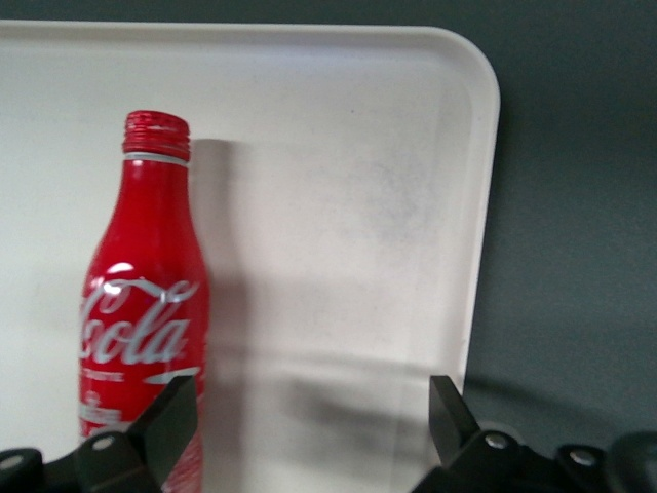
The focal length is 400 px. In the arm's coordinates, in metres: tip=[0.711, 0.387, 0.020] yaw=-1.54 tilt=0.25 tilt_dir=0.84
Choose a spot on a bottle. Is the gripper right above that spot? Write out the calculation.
Bottle: at (145, 310)
Where the gripper would land: (329, 358)
Error right in the image ≈ -0.070 m
Error up in the image ≈ 0.028 m
Image right, in the arm's axes = (cos(yaw), sin(yaw)) = (cos(-1.54), sin(-1.54)) = (0.031, -1.000)
Image up, in the arm's axes = (-sin(yaw), cos(yaw)) = (1.000, 0.031)
Move = error right * image right + error up * image up = -0.070 * (0.031, -1.000) + 0.028 * (1.000, 0.031) = (0.026, 0.071) m
Target = tip + move = (0.711, 0.387) + (0.026, 0.071) = (0.737, 0.458) m
Distance to move = sqrt(0.026^2 + 0.071^2) = 0.076 m
Lined up (within 0.02 m)? 0.076 >= 0.02, so no
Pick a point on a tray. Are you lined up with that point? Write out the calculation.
Tray: at (345, 139)
Where the gripper would land: (329, 358)
Error right in the image ≈ 0.010 m
Error up in the image ≈ 0.109 m
Image right, in the arm's axes = (cos(yaw), sin(yaw)) = (cos(-1.54), sin(-1.54)) = (0.031, -1.000)
Image up, in the arm's axes = (-sin(yaw), cos(yaw)) = (1.000, 0.031)
Move = error right * image right + error up * image up = 0.010 * (0.031, -1.000) + 0.109 * (1.000, 0.031) = (0.109, -0.007) m
Target = tip + move = (0.711, 0.387) + (0.109, -0.007) = (0.820, 0.380) m
Distance to move = sqrt(0.109^2 + (-0.007)^2) = 0.109 m
Lined up (within 0.02 m)? 0.109 >= 0.02, so no
